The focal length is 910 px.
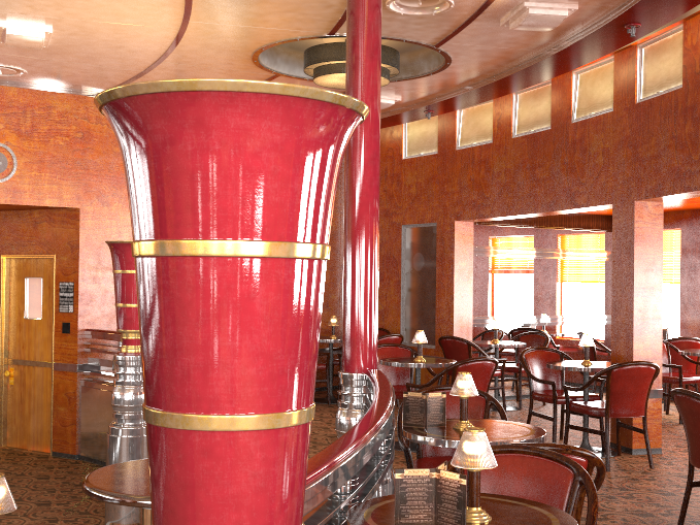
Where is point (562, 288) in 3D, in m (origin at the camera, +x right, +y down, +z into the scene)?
(2.60, 0.32, 11.19)

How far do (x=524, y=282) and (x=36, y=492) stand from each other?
5962 millimetres

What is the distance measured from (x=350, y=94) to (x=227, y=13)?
5.10 feet

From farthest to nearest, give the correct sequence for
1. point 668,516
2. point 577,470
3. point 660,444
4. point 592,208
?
1. point 592,208
2. point 660,444
3. point 668,516
4. point 577,470

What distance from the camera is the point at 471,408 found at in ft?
16.1

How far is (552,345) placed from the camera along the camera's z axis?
11085mm

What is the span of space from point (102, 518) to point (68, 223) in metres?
3.35

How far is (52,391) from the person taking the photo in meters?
9.07

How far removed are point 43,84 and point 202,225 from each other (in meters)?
8.17

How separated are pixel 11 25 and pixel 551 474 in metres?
5.37

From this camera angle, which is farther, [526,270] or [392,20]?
[526,270]

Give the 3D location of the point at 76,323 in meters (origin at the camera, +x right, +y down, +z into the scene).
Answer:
(-2.67, 0.59, 8.93)

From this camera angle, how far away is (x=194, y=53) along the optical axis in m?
7.43

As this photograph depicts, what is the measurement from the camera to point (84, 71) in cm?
816

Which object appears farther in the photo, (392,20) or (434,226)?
(434,226)

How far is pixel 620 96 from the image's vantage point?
7640 mm

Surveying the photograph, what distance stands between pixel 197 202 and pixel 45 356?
8.64m

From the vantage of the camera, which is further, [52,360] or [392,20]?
[52,360]

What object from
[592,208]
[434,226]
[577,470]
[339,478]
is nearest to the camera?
[339,478]

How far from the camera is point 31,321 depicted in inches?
369

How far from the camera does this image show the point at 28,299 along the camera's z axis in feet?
30.9

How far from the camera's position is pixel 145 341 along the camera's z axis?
1.24 meters

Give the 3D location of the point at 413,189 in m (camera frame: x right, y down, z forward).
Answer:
(0.75, -0.86, 10.79)
